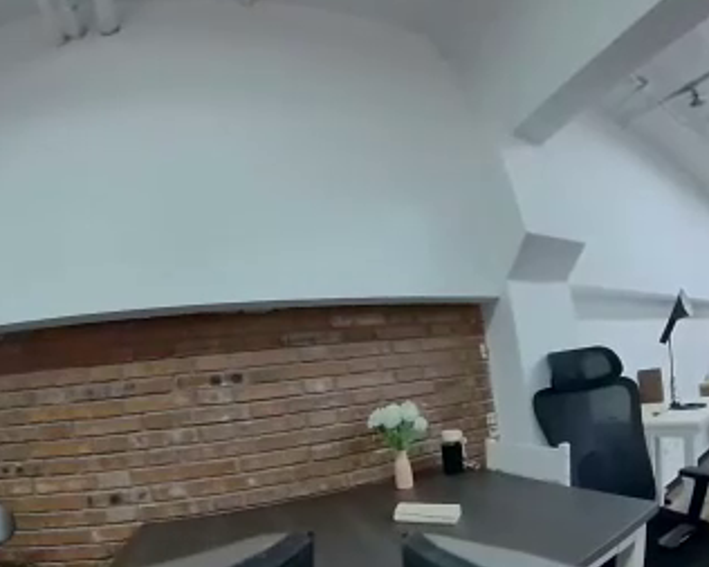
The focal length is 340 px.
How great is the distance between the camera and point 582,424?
1.079 m

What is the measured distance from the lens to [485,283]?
135.4 cm

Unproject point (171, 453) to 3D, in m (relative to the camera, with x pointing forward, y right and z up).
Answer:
(0.902, -0.592, -0.515)

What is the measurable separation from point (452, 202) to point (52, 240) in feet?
4.821

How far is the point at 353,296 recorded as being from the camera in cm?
114.3

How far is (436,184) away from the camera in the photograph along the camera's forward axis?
4.727 feet

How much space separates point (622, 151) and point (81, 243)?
349.1cm

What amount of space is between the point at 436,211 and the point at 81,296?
129.0cm

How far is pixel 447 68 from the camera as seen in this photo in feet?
5.950

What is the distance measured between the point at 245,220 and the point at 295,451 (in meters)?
0.790

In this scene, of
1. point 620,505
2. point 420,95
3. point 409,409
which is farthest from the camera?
point 420,95

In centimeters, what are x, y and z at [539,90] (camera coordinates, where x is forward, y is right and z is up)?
(128.0, 74.5, 83.3)

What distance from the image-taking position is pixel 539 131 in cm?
142.7

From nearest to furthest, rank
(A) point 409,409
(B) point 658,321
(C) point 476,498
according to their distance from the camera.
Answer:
(C) point 476,498, (A) point 409,409, (B) point 658,321

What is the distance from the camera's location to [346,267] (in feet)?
3.836

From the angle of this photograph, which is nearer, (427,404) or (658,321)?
(427,404)

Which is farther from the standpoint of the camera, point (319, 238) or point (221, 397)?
point (319, 238)

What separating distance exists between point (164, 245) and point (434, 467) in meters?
1.243

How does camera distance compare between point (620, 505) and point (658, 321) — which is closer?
point (620, 505)

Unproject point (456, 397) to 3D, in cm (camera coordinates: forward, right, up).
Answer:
(129.4, 42.4, -45.7)

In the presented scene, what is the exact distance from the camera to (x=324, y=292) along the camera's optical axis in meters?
1.112

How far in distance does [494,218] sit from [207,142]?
1.142m

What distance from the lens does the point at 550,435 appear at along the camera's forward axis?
1.070m
